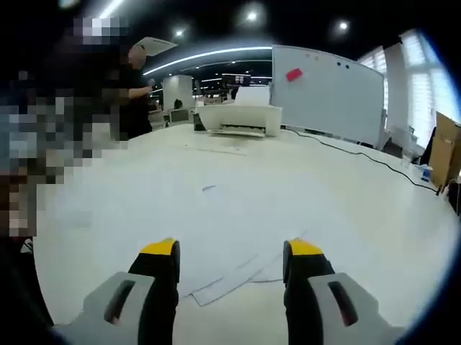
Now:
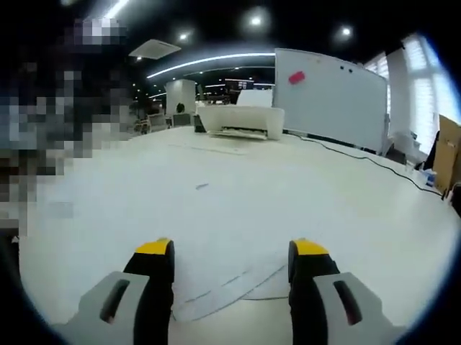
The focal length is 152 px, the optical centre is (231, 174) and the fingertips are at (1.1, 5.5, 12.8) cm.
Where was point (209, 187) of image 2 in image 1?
[212, 189]
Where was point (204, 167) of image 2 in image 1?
[207, 169]
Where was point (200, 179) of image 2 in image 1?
[203, 180]
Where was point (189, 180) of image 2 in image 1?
[192, 181]
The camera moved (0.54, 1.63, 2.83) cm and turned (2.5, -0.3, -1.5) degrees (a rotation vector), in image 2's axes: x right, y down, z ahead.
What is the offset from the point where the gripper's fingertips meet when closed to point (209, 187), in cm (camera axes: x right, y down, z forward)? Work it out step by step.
Same point in image 1: (212, 189)
Lens distortion: small
Without the rotation = (212, 189) rotated by (-2.5, 0.3, 1.5) degrees = (212, 195)
Shift in y = 195 - 187 = 8 px, too small to triangulate
Estimated depth ≈ 24.0 cm
Right of the camera = (x - centre x) · depth / focal length = (209 - 231) · 24.0 / 152 = -3.5 cm
Down from the camera = (y - centre y) · depth / focal length = (187 - 174) · 24.0 / 152 = 2.1 cm
From the fingertips = (right, down, depth) - fingertips = (-3.5, 2.1, 24.0) - (1.1, 5.5, 12.8) = (-4.6, -3.4, 11.2) cm
Between the fingers? no
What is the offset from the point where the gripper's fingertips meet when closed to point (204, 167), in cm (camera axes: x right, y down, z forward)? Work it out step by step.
Same point in image 1: (207, 169)
Lens distortion: small
Without the rotation = (207, 169) rotated by (-2.5, 0.3, 1.5) degrees = (208, 175)
Shift in y = 175 - 167 = 8 px, too small to triangulate
Estimated depth ≈ 32.4 cm
Right of the camera = (x - centre x) · depth / focal length = (204 - 231) · 32.4 / 152 = -5.8 cm
Down from the camera = (y - centre y) · depth / focal length = (167 - 174) · 32.4 / 152 = -1.5 cm
From the fingertips = (right, down, depth) - fingertips = (-5.8, -1.5, 32.4) - (1.1, 5.5, 12.8) = (-6.9, -7.0, 19.6) cm
Between the fingers? no
